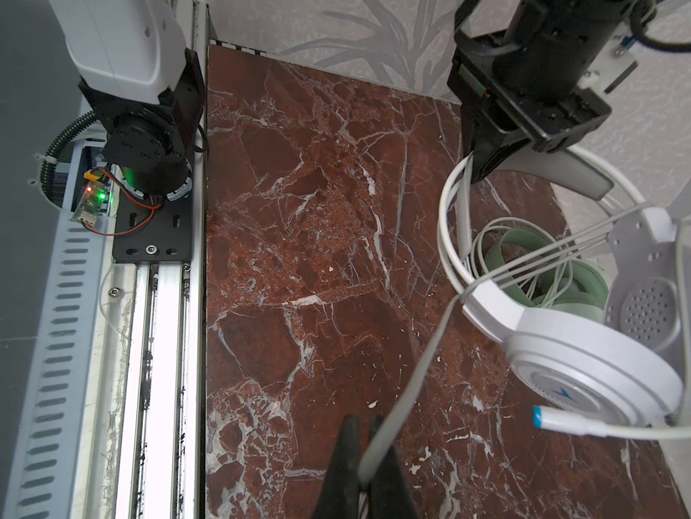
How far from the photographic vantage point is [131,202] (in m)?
0.33

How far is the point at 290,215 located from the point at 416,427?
30.3 cm

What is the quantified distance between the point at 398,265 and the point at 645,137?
1.784ft

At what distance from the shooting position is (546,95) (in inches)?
7.33

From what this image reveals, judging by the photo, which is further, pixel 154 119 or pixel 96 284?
pixel 96 284

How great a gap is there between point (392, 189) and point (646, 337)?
1.168 ft

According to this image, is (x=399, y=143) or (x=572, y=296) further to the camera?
(x=399, y=143)

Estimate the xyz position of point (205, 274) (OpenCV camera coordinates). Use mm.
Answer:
(-162, 16, 349)

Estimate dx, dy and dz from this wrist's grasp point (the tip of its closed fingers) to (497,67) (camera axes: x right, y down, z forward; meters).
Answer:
(0.097, -0.169, 0.094)

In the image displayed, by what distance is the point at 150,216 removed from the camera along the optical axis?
1.088 ft

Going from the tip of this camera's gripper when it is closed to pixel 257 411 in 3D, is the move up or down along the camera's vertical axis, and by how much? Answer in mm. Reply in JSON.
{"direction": "down", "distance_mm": 98}

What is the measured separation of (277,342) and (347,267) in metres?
0.13

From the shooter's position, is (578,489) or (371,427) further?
(578,489)

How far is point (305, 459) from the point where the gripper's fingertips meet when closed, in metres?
0.26

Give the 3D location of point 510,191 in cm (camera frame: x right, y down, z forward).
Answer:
(34.4, -13.2, 59.0)

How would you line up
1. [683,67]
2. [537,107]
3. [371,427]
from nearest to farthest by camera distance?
[371,427] → [537,107] → [683,67]

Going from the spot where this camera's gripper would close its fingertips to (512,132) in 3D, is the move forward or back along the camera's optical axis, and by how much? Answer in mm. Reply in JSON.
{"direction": "forward", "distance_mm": 104}

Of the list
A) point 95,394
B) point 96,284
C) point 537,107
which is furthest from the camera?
point 96,284

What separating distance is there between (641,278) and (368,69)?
59.5 centimetres

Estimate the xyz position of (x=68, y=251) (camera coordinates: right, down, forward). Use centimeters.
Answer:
(-27.6, -0.8, 30.7)

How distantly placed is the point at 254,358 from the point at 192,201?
0.19 meters

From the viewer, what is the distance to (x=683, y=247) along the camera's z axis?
0.18 m

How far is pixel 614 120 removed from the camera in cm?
56.9

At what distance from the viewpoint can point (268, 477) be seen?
0.29 metres

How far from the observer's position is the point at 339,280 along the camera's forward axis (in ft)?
1.29

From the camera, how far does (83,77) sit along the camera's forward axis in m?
0.22

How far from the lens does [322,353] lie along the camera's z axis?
1.158 feet
